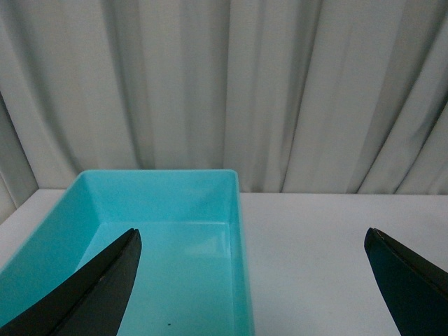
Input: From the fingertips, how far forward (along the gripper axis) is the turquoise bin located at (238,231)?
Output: 17.4 centimetres
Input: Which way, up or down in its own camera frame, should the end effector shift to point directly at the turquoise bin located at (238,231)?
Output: down
